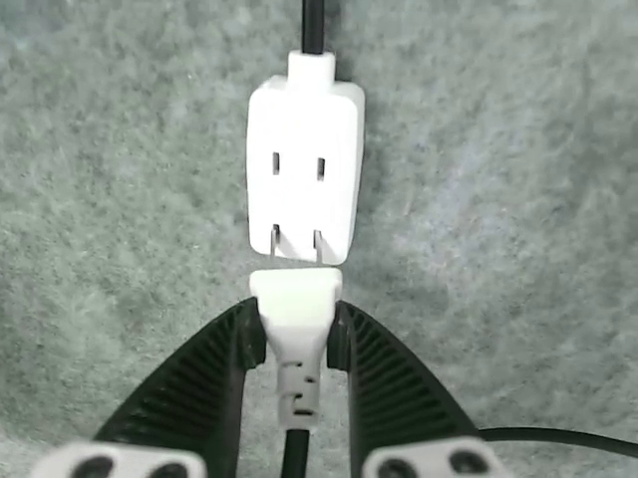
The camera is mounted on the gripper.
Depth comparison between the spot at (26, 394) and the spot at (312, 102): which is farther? The spot at (26, 394)
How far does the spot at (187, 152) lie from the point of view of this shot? 13.1 centimetres
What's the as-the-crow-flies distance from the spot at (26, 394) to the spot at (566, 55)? 25.3 centimetres
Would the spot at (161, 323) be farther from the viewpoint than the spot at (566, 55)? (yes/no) Yes
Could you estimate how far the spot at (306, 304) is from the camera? 11.9 centimetres
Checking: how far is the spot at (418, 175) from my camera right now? 12.1 centimetres
